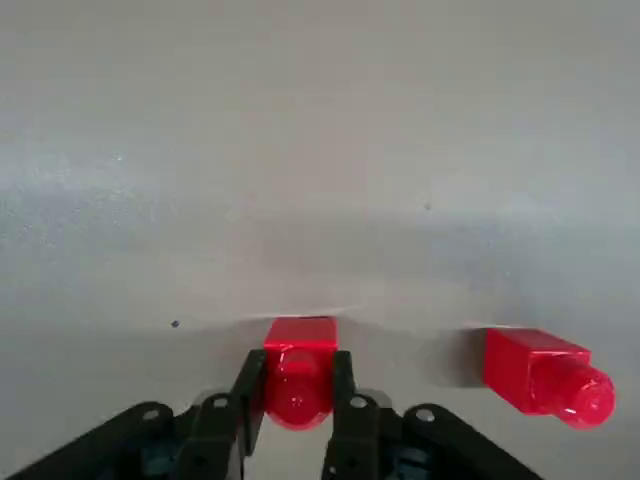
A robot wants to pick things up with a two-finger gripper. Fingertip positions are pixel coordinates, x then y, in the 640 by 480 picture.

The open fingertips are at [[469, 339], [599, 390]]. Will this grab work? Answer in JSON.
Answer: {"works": true}

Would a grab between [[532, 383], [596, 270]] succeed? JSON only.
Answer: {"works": false, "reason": "finger_hits_object"}

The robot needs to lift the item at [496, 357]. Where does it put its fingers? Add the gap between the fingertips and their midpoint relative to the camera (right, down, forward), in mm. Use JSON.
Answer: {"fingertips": [[506, 427], [571, 315]], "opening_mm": 60, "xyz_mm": [101, 58, 179]}

